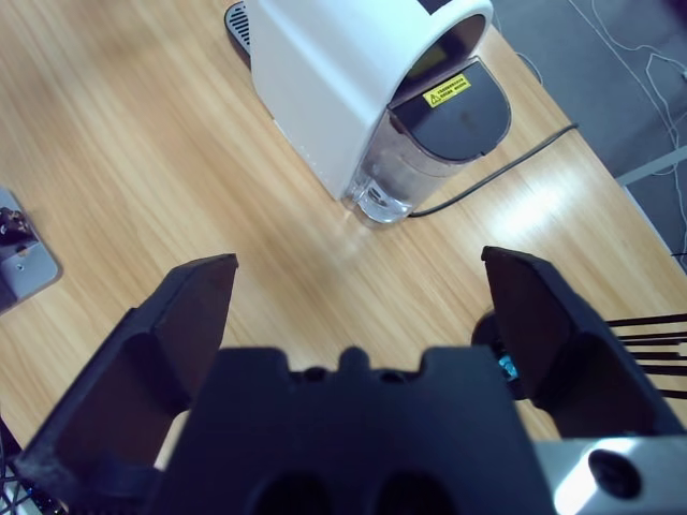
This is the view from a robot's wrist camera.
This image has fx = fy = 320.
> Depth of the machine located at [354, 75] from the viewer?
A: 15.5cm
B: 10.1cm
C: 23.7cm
C: 23.7cm
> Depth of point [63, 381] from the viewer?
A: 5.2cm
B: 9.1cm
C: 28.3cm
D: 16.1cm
C: 28.3cm
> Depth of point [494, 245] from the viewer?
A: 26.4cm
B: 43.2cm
B: 43.2cm
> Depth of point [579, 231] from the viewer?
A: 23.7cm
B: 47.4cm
B: 47.4cm
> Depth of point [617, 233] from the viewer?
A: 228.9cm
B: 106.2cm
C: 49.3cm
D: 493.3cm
C: 49.3cm
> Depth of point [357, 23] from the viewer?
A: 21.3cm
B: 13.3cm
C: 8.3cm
A: 21.3cm
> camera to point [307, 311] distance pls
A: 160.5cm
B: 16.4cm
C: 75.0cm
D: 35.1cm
D: 35.1cm
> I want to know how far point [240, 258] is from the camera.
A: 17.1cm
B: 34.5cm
B: 34.5cm
